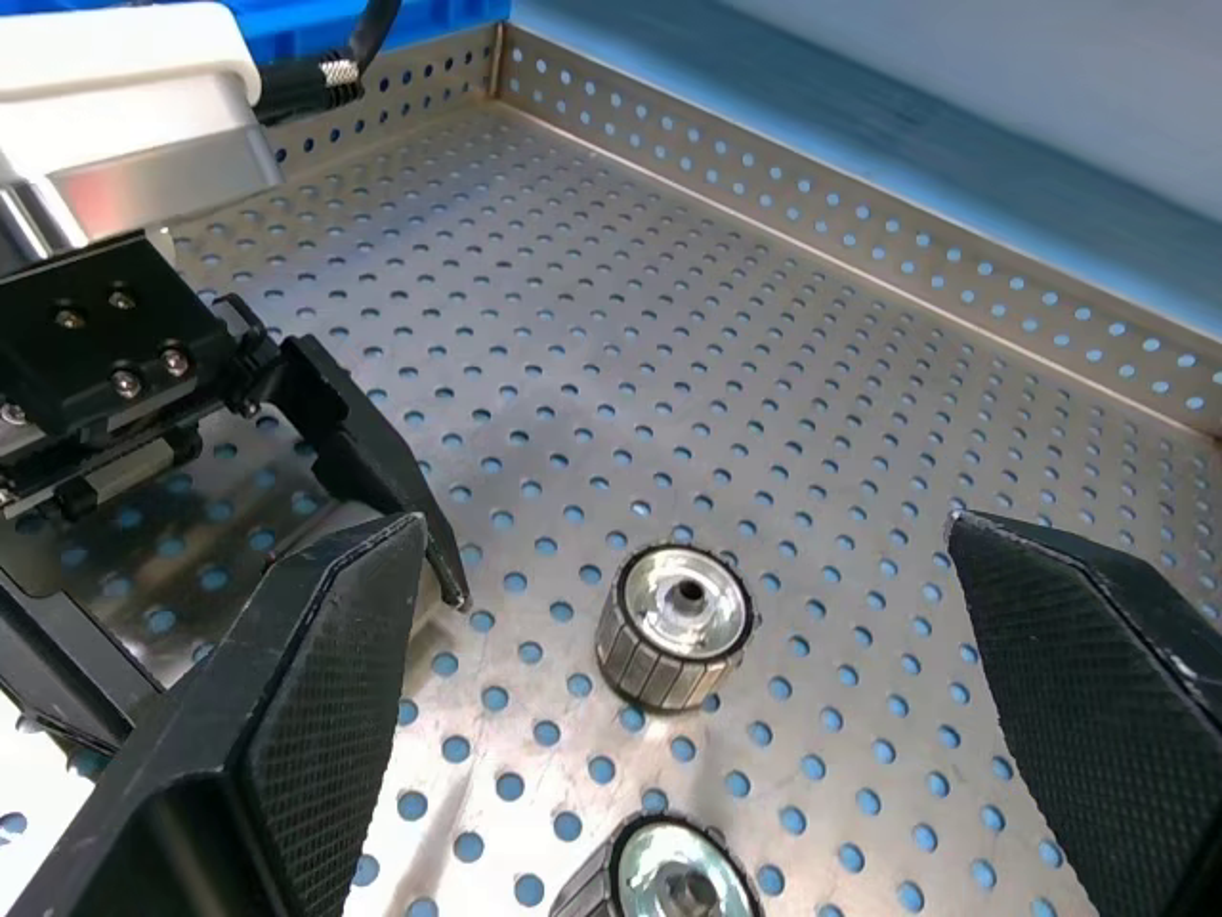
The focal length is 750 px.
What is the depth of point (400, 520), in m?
0.097
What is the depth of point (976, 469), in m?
0.279
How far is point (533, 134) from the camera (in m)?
0.395
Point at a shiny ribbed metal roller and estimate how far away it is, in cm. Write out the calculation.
Position in the image: (676, 625)
Edges: (639, 701), (708, 554)
Size in the image = √((708 - 639)² + (701 - 554)²) = 162 px
Actual size ≈ 4.1 cm
Depth = focal length × actual size / size in the image = 750 × 4.1 / 162 = 19.0 cm
